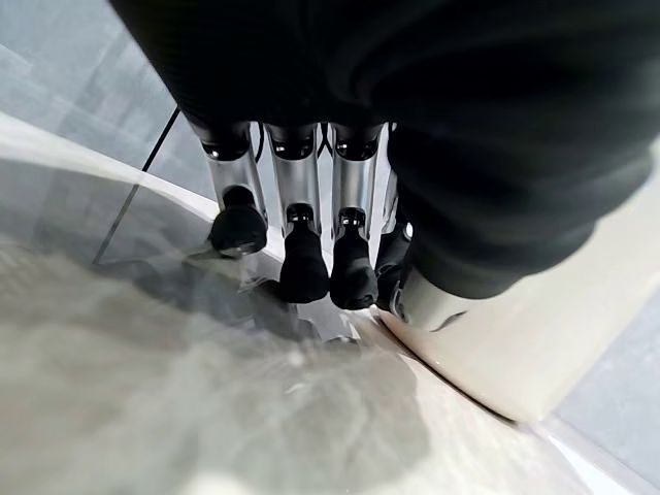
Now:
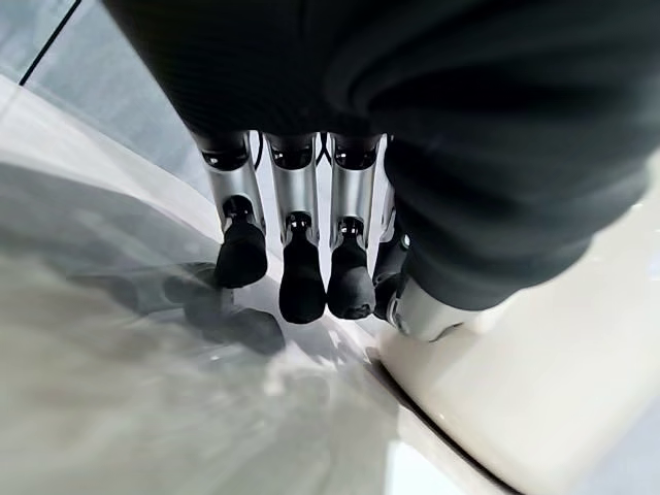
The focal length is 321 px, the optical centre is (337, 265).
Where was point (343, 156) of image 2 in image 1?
on the gripper
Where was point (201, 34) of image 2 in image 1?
on the gripper
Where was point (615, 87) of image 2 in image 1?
on the gripper
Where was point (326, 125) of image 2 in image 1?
on the gripper
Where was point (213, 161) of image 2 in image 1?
on the gripper
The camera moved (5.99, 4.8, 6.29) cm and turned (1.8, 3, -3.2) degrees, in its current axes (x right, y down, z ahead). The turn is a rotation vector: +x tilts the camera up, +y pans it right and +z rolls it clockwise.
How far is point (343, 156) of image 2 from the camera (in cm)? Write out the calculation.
Match in image 1: it moves with the camera, so can't triangulate
Estimated depth ~ 11.8 cm
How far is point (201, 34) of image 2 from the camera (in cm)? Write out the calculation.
Match in image 1: it moves with the camera, so can't triangulate
Estimated depth ~ 5.5 cm
